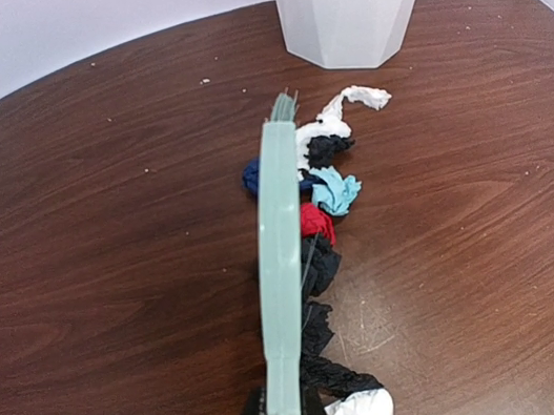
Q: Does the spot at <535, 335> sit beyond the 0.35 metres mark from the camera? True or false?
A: false
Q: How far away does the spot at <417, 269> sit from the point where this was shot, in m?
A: roughly 0.269 metres
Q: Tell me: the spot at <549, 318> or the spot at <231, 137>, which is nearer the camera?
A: the spot at <549, 318>
